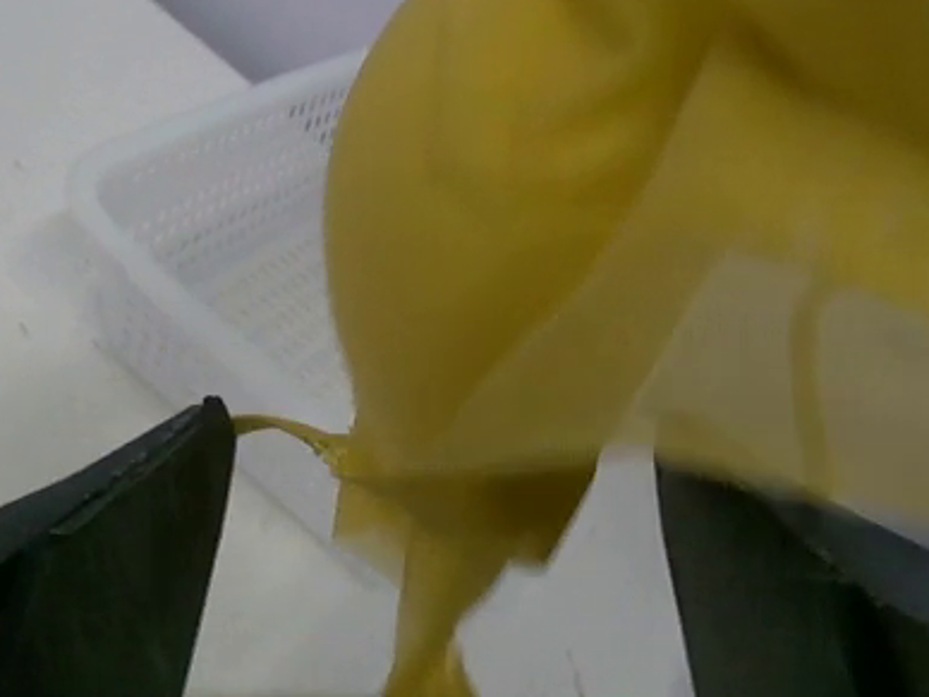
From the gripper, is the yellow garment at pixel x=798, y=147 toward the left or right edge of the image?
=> Right.
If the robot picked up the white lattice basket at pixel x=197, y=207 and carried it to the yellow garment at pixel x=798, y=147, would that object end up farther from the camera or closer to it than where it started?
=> Closer.
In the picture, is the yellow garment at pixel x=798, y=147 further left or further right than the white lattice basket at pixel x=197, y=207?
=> Right.
